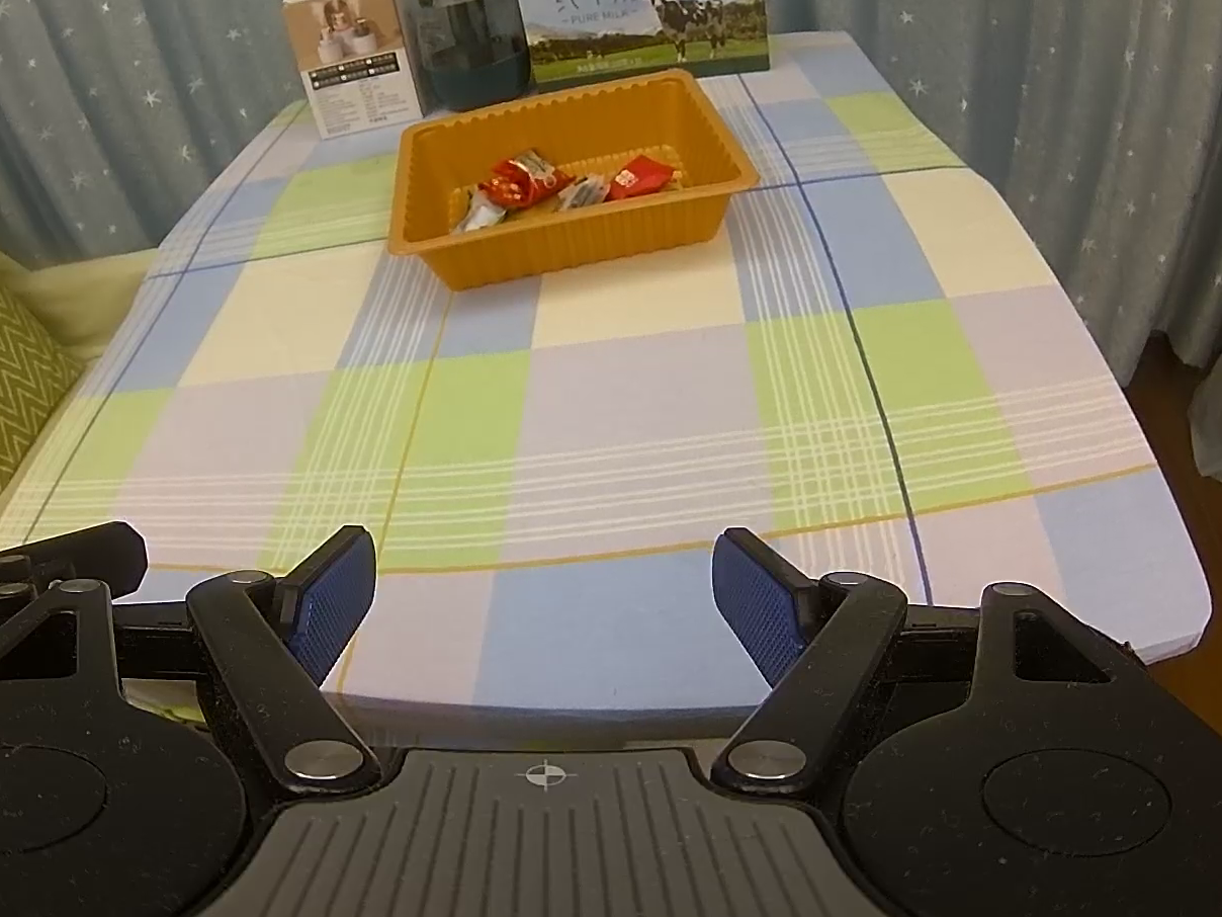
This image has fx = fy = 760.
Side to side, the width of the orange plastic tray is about 0.271 m.
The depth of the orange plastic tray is 0.675 m.
